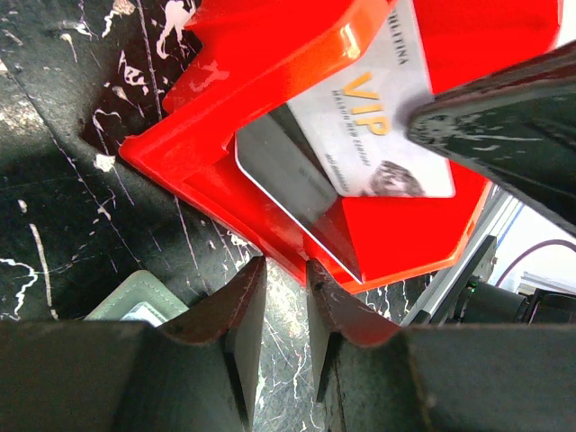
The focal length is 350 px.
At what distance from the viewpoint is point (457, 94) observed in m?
0.11

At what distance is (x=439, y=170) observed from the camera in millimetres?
133

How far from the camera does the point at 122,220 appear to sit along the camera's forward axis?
0.410ft

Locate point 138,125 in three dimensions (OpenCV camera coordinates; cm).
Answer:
(-5.2, -3.2, 12.0)

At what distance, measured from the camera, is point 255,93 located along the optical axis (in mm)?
77

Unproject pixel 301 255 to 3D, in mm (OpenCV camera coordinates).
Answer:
(5, 14, 141)

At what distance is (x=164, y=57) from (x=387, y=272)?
11.7 cm

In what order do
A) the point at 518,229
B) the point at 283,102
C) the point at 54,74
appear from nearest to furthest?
1. the point at 283,102
2. the point at 54,74
3. the point at 518,229

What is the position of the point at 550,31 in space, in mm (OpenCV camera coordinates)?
(127, -91, 170)

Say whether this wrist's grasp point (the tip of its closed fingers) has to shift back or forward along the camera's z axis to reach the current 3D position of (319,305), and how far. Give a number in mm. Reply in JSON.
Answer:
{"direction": "back", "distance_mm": 51}

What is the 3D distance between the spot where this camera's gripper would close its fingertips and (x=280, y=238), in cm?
2.3

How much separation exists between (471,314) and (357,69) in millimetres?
379

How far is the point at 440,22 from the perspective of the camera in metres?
0.20

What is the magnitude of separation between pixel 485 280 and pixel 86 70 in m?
0.51

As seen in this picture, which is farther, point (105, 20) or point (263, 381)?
point (263, 381)

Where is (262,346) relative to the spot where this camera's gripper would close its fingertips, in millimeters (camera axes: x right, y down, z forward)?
(-13, 52, 48)

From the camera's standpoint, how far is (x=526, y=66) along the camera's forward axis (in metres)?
0.10

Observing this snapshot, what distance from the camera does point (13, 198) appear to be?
0.332 ft

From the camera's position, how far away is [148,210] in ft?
0.43

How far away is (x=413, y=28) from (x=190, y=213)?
10.2cm

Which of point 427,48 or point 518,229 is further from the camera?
point 518,229

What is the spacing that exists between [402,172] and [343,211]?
3.5cm

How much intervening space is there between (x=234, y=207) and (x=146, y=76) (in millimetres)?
54

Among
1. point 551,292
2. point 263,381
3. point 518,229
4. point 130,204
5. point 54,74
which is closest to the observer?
point 54,74

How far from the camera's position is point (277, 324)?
0.662 ft

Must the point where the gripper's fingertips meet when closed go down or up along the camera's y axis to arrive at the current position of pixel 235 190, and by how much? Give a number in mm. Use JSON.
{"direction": "up", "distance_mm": 28}

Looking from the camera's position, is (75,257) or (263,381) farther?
(263,381)
